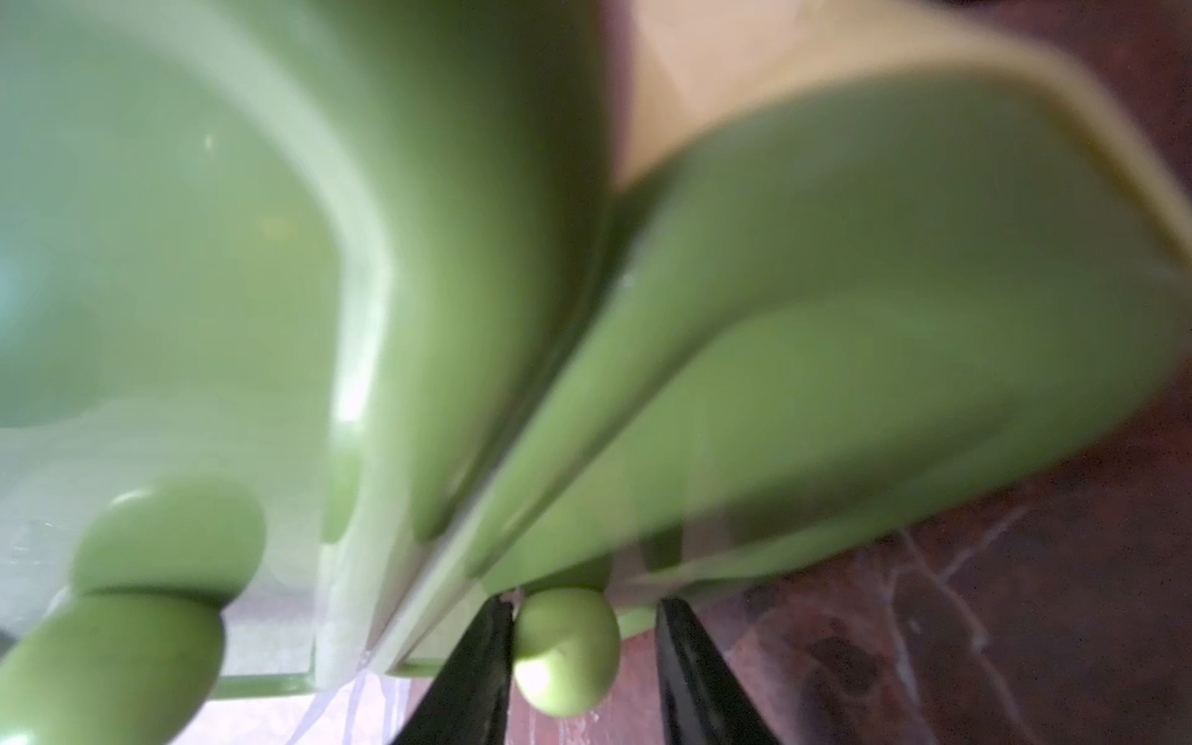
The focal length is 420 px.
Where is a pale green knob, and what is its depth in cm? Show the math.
Position in the image: (565, 627)
Edges: (513, 653), (619, 653)
Size in the image = 619 - 513 = 106 px
Physical size ≈ 2.2 cm
Distance from the camera = focal length * physical size / size in the image = 420 * 2.2 / 106 = 8.7 cm
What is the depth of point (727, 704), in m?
0.063
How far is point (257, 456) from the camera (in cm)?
5.2
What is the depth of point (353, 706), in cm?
48.2
